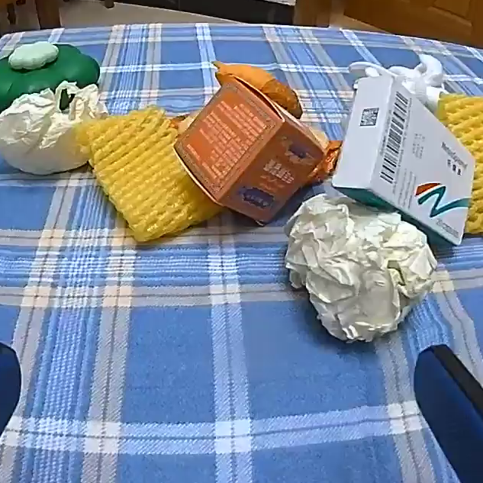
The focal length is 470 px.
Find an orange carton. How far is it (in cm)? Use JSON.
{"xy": [246, 149], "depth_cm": 20.1}
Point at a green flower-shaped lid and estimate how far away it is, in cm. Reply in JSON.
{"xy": [4, 84], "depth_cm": 30.4}
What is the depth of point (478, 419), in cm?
7.2
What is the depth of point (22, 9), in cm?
220.2
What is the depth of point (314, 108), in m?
0.328
